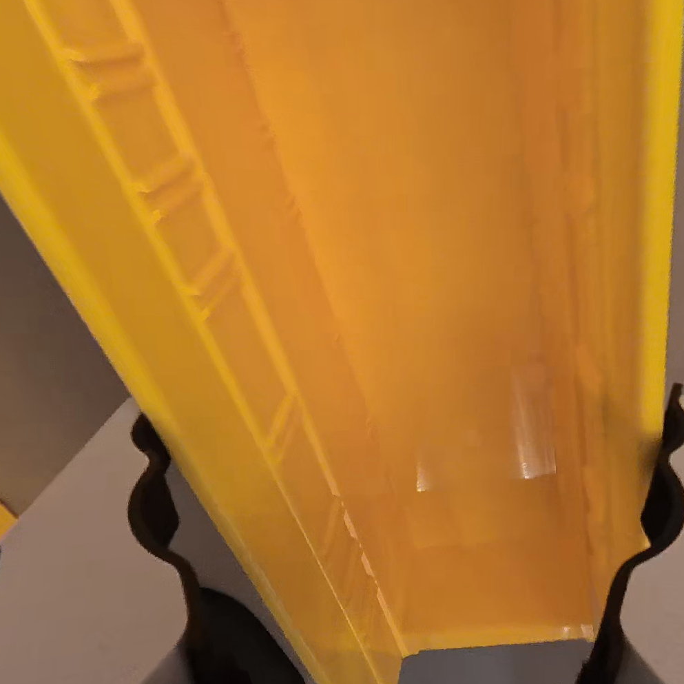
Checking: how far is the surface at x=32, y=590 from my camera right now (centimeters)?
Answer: 7.8 centimeters
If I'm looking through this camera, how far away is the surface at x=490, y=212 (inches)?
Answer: 7.9 inches
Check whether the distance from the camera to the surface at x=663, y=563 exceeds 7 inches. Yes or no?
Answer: no
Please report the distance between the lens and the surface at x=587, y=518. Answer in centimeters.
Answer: 17.7 centimeters
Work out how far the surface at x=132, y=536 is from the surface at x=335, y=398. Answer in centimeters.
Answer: 13.1 centimeters
